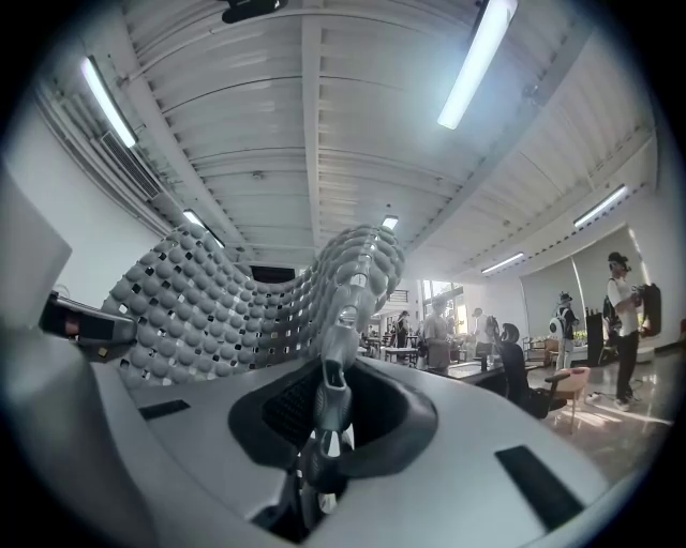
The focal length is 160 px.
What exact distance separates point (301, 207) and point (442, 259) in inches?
132.33

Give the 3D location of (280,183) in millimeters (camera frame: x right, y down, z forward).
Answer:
(-770, -1204, 1845)

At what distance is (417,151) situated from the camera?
132.9 cm

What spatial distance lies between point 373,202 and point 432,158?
0.94 meters

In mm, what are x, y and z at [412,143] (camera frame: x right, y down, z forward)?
(714, -1325, 1263)

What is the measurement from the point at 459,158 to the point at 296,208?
2214 millimetres

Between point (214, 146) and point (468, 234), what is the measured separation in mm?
4081

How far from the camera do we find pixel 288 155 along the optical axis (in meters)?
1.48

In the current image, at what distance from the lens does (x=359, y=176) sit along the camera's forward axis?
1720 mm

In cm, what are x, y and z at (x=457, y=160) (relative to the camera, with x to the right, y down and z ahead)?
(127.8, -128.2, 131.1)

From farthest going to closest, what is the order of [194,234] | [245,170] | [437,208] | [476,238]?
[476,238] → [437,208] → [245,170] → [194,234]

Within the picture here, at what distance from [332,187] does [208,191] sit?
182.4 cm

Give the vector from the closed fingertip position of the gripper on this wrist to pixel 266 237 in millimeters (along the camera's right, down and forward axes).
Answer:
(-1479, -859, 2943)

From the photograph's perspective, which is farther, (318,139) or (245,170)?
(245,170)

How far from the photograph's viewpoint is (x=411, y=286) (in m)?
5.47

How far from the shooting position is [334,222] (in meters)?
2.58

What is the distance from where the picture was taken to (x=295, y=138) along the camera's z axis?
1290 mm

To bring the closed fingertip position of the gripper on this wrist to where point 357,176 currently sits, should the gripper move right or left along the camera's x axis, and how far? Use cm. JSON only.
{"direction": "right", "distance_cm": 21.0}

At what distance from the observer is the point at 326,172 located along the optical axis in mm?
1697

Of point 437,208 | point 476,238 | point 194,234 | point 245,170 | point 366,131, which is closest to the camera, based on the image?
point 194,234

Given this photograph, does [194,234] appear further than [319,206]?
No

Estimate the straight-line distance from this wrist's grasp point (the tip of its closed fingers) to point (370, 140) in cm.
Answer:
185.0

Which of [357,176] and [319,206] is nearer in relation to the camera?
[357,176]

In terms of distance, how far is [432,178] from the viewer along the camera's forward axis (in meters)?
1.61

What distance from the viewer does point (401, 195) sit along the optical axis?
194.0 cm

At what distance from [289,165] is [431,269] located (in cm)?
405.9
